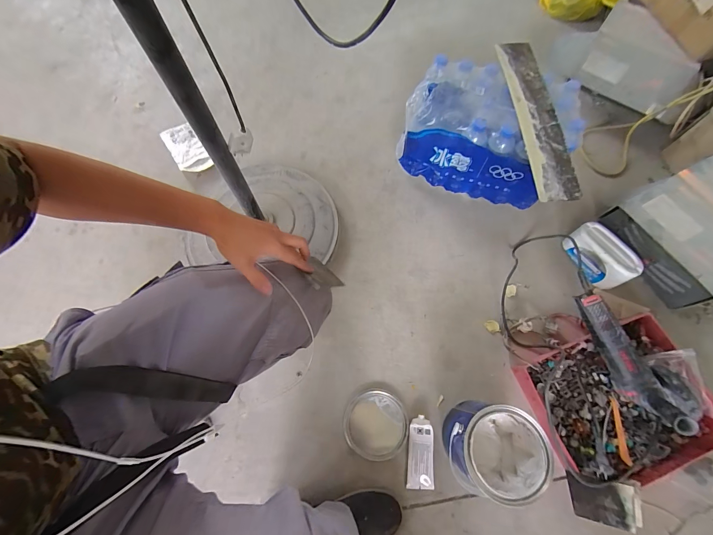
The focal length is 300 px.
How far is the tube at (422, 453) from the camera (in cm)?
63.9
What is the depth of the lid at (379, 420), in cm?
66.6
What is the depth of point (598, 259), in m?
0.725
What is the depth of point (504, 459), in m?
0.510
